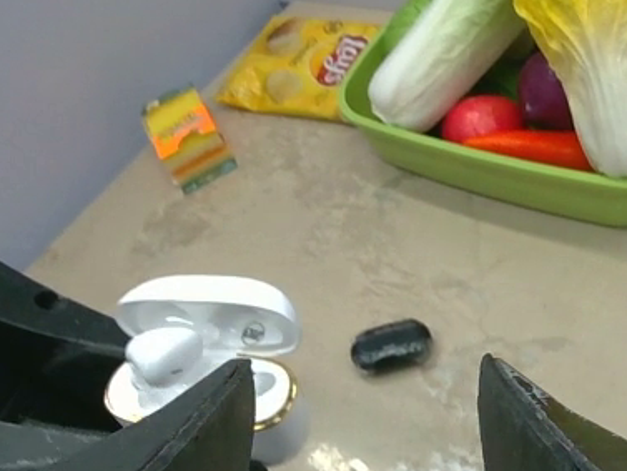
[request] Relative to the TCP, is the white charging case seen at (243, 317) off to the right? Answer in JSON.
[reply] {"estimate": false}
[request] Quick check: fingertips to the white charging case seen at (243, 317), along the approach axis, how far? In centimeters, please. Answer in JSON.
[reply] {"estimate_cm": 2.3}
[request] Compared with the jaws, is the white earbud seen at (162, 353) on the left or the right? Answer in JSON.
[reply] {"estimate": "left"}
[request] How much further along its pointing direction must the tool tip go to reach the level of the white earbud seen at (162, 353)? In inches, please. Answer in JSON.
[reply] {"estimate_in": 0.6}
